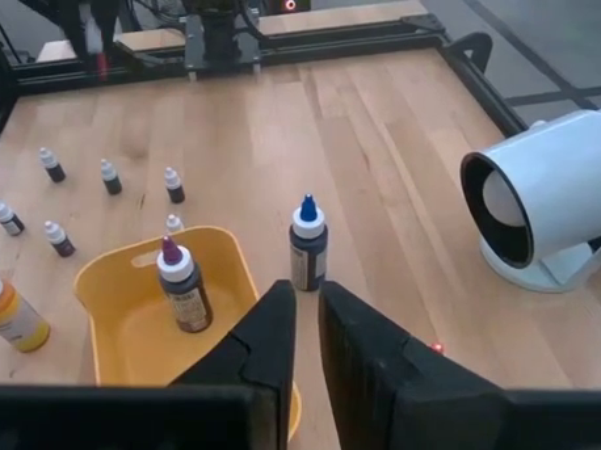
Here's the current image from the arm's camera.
end effector lateral offset to the purple-topped bottle at column 180, row 274:
8.0 cm to the left.
the blue-topped bottle at column 309, row 228 left-right relation to gripper:
Right.
TCP to the purple-topped bottle at column 180, row 274 along tool axis:
21.2 cm.
